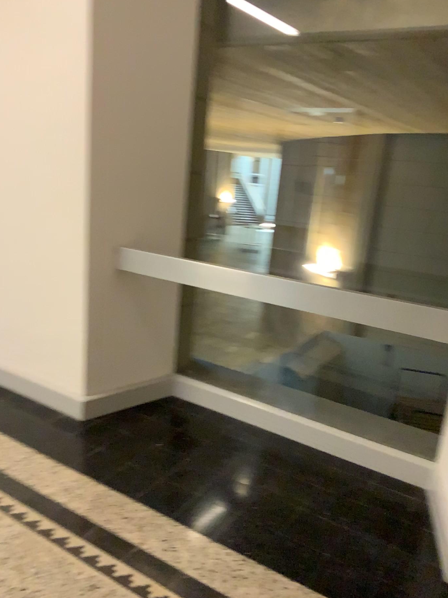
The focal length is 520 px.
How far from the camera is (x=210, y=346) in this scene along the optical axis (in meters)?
3.58

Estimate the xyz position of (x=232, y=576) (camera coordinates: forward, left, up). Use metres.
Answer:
(1.88, -0.03, -1.00)

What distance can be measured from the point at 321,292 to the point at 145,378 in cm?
137

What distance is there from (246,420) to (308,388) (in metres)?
0.50

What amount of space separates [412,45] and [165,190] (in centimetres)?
167

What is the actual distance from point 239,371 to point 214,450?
2.50ft

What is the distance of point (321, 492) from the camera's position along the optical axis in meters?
2.40

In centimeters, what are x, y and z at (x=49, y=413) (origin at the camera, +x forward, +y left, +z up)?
(292, 98, -64)

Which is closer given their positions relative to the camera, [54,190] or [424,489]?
[424,489]

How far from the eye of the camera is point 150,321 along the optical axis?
3.08m

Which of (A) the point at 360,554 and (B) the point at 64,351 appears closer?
(A) the point at 360,554

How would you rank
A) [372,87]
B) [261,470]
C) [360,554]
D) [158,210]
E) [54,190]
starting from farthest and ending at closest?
[372,87] > [158,210] > [54,190] > [261,470] > [360,554]

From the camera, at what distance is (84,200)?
2.62 m

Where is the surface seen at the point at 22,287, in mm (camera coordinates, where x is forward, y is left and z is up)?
(2997, 1156, 67)

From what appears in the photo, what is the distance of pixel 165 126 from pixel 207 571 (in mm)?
2148

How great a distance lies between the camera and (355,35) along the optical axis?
292 centimetres

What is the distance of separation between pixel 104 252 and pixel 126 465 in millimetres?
1085

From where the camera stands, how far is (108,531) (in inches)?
80.6

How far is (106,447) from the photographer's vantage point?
2.64 meters

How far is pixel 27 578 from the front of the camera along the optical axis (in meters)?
1.80

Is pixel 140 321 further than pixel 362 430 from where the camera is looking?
Yes

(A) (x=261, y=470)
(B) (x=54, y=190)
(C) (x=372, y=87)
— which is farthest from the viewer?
(C) (x=372, y=87)

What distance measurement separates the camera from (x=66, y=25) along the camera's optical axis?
2485 millimetres
